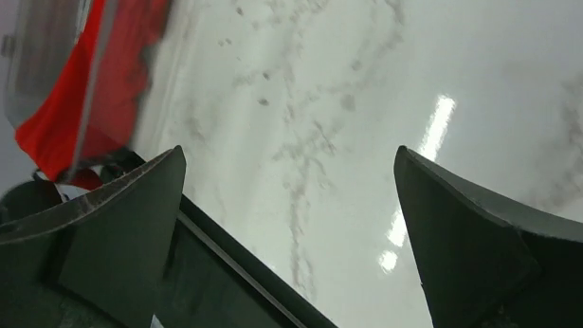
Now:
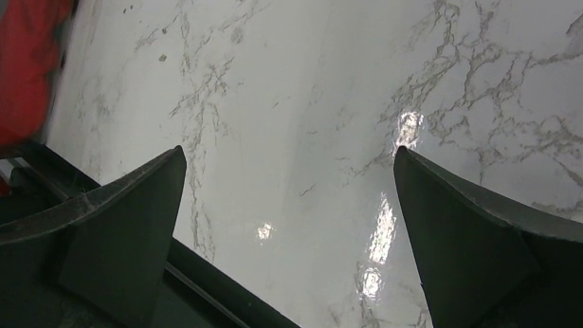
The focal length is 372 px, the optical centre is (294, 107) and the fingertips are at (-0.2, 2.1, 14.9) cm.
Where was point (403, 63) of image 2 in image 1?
[528, 176]
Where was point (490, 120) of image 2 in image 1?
out of view
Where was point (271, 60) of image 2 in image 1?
[384, 136]
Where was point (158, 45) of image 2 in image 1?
[259, 87]
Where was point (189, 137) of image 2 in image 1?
[291, 186]
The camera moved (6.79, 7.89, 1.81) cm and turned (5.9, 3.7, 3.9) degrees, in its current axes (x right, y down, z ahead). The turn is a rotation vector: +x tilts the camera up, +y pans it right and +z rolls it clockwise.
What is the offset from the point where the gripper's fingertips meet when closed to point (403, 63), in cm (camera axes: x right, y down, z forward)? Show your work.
Match in image 1: (528, 176)
Lens distortion: small
With the camera's turn undone = (528, 176) rotated by (-5.9, -3.7, -3.9) degrees = (506, 198)
Parallax in y = 198 − 63 = 135 px
Pixels from centre = 198 − 107 = 91 px
Depth = (focal length × move down − pixels from centre × move ahead) ÷ parallax = (372 × 7.89 − 91 × 1.81) ÷ 135 = (2935.08 − 164.71) ÷ 135 = 2770.37 ÷ 135 = 20.5 cm
Right of the camera = (x − centre x) × depth ÷ focal length = (403 − 294) × 20.5 ÷ 372 = 6.0 cm
Down from the camera = (y − centre y) × depth ÷ focal length = (63 − 107) × 20.5 ÷ 372 = -2.4 cm
From the fingertips = (right, down, depth) − fingertips = (6.0, -2.4, 20.5) − (-0.2, 2.1, 14.9) = (6.2, -4.5, 5.6) cm
Between the fingers? no
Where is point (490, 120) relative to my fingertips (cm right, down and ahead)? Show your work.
Match in image 1: out of view, so can't triangulate
Depth ≈ 17.4 cm
Right of the camera = (x − centre x) × depth ÷ focal length = (490 − 294) × 17.4 ÷ 372 = 9.2 cm
Down from the camera = (y − centre y) × depth ÷ focal length = (120 − 107) × 17.4 ÷ 372 = 0.6 cm
From the fingertips = (right, down, depth) − fingertips = (9.2, 0.6, 17.4) − (-0.2, 2.1, 14.9) = (9.4, -1.5, 2.5) cm
Between the fingers? no
